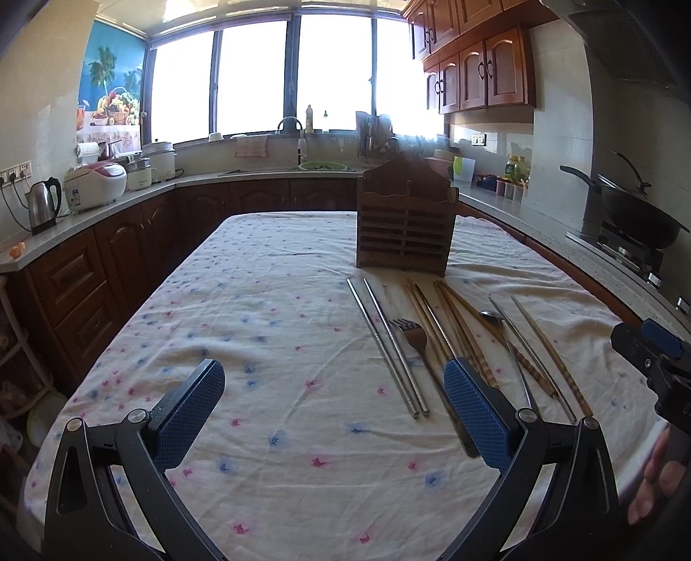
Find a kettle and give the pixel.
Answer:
(42, 205)

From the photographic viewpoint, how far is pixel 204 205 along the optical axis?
1.403 m

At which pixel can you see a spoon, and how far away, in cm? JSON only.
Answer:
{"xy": [508, 341], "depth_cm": 24.8}

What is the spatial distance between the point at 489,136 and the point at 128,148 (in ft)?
8.951

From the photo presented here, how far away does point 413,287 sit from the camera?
1.176 feet

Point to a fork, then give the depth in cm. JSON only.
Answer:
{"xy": [413, 335], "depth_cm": 26.5}

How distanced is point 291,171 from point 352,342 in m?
1.351

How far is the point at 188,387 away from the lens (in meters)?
0.079

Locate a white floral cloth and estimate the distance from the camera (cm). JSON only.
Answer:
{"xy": [259, 302], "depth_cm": 31.7}

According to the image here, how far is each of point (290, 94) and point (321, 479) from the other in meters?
2.301

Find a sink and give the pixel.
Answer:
(298, 168)

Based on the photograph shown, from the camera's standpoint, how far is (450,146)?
1.836 m

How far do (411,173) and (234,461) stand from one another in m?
0.432

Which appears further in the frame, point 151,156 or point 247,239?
point 151,156

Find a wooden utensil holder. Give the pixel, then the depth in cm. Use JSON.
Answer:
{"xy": [405, 220], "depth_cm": 36.8}

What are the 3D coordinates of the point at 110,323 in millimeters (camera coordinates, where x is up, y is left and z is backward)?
(-168, 928, -821)

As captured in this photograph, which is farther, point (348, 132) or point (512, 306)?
point (348, 132)

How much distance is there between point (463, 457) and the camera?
14.1cm

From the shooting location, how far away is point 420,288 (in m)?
0.359

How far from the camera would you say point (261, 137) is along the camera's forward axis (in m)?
1.713

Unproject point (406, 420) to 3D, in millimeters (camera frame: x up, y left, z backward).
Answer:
(-103, -55, -175)

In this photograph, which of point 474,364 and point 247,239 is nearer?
point 474,364

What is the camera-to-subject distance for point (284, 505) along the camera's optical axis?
0.116 m
